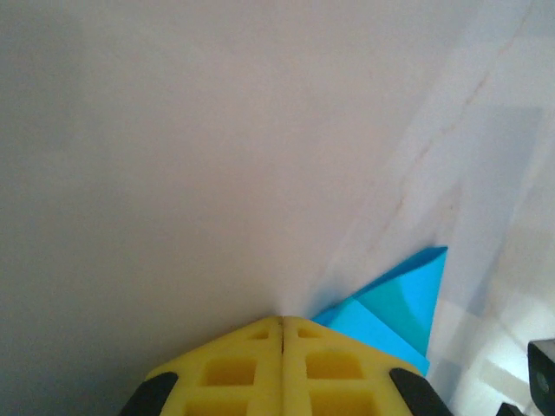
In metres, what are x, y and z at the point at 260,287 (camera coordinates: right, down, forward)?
(-0.004, 0.020, 0.085)

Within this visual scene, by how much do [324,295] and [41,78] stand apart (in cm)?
8.6

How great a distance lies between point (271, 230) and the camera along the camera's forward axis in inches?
3.24

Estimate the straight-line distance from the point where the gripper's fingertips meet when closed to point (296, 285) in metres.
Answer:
0.01

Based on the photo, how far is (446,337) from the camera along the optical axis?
190 mm

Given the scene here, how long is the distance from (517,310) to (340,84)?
1.029ft

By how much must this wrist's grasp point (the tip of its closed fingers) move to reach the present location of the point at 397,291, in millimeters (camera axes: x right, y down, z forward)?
(43, -3, 34)

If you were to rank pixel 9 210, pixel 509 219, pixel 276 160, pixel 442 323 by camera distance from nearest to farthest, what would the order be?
pixel 9 210 < pixel 276 160 < pixel 442 323 < pixel 509 219

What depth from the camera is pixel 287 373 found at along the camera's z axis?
0.207ft

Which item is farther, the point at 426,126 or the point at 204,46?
the point at 426,126

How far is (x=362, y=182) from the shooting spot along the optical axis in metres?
0.10

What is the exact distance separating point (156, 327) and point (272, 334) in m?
0.03

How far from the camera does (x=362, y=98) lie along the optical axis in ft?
0.29

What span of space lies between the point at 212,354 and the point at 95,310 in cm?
2.5

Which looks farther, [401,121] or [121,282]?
[401,121]

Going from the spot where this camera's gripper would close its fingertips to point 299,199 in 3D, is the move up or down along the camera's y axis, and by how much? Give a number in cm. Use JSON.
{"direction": "up", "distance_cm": 3.7}

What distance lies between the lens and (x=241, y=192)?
2.90 inches

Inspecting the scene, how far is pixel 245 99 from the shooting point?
6.8 centimetres

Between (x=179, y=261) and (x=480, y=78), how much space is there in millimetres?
131

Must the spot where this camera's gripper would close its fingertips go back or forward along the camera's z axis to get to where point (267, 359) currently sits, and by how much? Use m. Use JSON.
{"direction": "back", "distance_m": 0.025}

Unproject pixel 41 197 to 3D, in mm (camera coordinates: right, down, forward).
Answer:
(-35, -2, 51)

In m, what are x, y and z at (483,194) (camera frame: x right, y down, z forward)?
(0.101, -0.006, 0.166)

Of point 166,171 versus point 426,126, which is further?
point 426,126

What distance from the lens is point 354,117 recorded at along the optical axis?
90mm

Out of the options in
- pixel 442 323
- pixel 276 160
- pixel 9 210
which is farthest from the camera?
pixel 442 323

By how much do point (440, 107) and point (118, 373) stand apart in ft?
0.40

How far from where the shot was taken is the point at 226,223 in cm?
7.3
